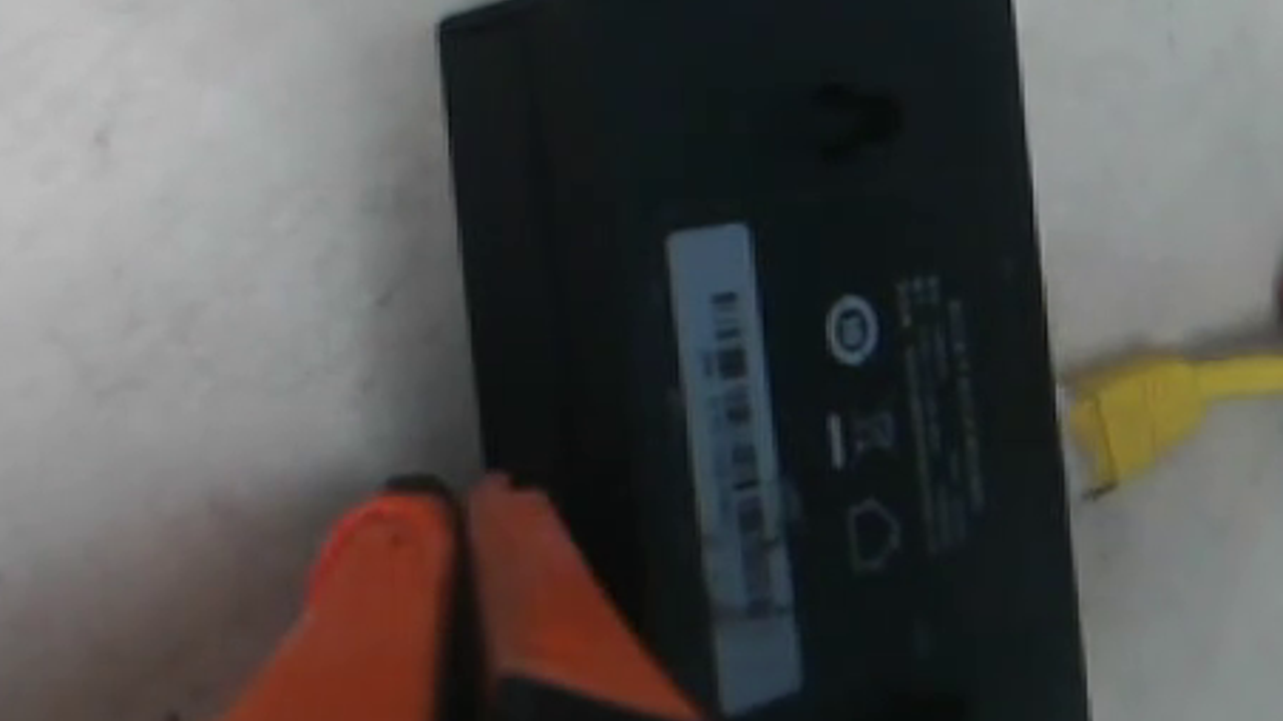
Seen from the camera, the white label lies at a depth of 11.9cm.
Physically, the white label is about 4.1cm in length.
